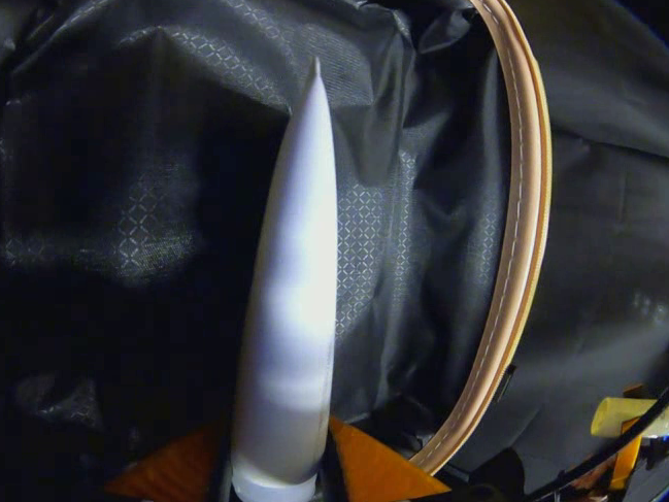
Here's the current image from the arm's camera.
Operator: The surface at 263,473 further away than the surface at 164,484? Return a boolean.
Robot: True
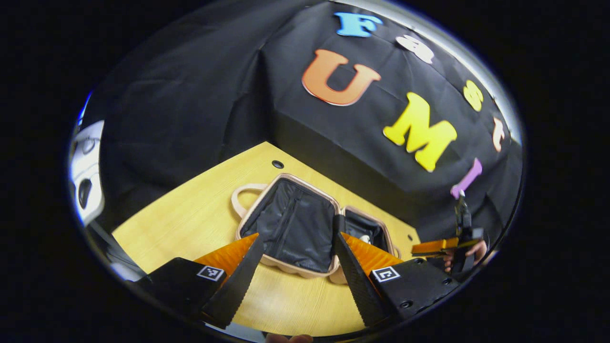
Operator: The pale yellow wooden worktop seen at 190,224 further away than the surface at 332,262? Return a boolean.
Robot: False
